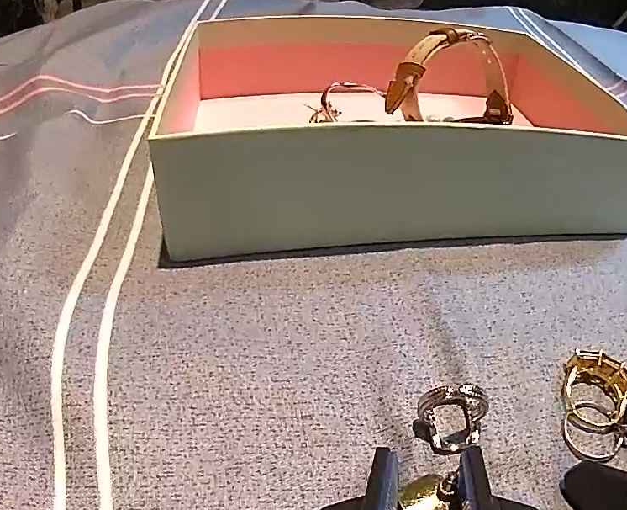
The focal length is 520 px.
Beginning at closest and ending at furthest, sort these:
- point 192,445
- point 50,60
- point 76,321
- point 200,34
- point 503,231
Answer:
1. point 192,445
2. point 76,321
3. point 503,231
4. point 200,34
5. point 50,60

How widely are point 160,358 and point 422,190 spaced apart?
101 mm

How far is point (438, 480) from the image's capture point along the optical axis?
0.369 ft

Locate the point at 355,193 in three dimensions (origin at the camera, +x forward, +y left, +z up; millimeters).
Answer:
(173, -14, 20)

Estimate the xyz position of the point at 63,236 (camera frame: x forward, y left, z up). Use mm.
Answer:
(183, 97, 10)

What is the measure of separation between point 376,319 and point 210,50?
196 millimetres

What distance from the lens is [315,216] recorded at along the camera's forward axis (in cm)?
17.7

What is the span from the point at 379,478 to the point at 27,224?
0.166m

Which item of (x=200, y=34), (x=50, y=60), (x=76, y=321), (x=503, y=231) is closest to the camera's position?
(x=76, y=321)

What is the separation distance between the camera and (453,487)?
0.110m

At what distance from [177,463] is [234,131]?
0.095 metres

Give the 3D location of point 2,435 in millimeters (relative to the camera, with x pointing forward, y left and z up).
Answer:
(119, 90, -44)

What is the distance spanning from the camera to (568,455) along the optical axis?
4.62 inches

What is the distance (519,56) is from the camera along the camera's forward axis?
0.291 metres

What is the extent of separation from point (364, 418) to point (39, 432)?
0.294 feet

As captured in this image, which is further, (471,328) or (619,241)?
(619,241)

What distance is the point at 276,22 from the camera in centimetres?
27.0

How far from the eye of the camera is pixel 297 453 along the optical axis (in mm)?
120

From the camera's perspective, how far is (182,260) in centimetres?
18.3

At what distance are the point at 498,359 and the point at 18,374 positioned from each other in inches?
5.68

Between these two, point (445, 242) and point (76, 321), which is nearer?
point (76, 321)

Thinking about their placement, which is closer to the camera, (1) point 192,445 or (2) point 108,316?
(1) point 192,445

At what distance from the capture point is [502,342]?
0.148 metres
